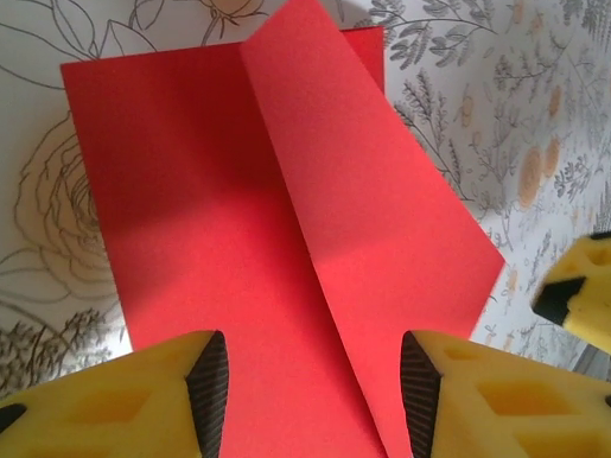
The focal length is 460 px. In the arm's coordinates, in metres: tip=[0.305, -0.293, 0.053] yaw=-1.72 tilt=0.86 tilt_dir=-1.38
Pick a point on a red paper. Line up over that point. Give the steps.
Red paper: at (279, 241)
Going straight down, the gripper lands at: (215, 303)
Error right in the picture ≈ 0.019 m
Error up in the picture ≈ 0.013 m
Picture right, in the arm's axes = (cos(yaw), sin(yaw)) = (cos(-1.72), sin(-1.72)) = (-0.149, -0.989)
Picture up, in the arm's axes = (-sin(yaw), cos(yaw)) = (0.989, -0.149)
Move = error right · picture right + error up · picture up = 0.019 · (-0.149, -0.989) + 0.013 · (0.989, -0.149) = (0.010, -0.021) m
New position = tip + move = (0.305, -0.293) + (0.010, -0.021) = (0.315, -0.314) m
Length of the move = √(0.010² + (-0.021)²) = 0.023 m
Lined up already (within 0.02 m)? 0.023 ≥ 0.02, so no
